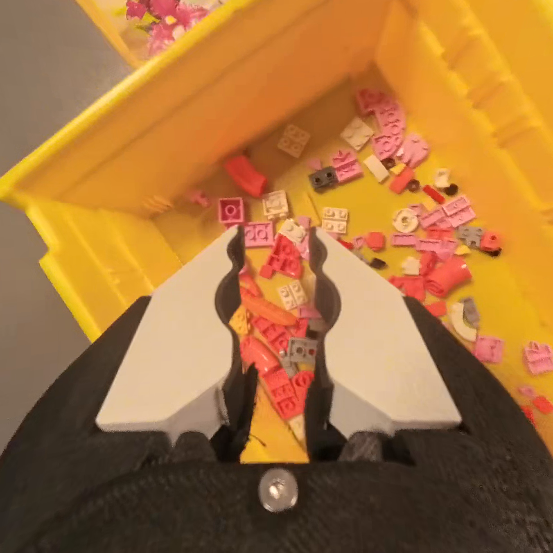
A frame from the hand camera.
- Distance of the little bricks seen at (282, 261) from the lens?
[A] 15 centimetres
[B] 10 centimetres
[C] 22 centimetres
[D] 33 centimetres
- C
- Please report the distance between the lens and the surface at (271, 248).
[A] 22 centimetres
[B] 15 centimetres
[C] 10 centimetres
- A
- I want the one farther from the camera, the surface at (176, 213) or the yellow bin seen at (186, 127).
[A] the yellow bin seen at (186, 127)
[B] the surface at (176, 213)
- B
- how much deeper in the frame is the surface at (62, 71) than the surface at (508, 16)
[A] 11 centimetres
[B] 17 centimetres
- A
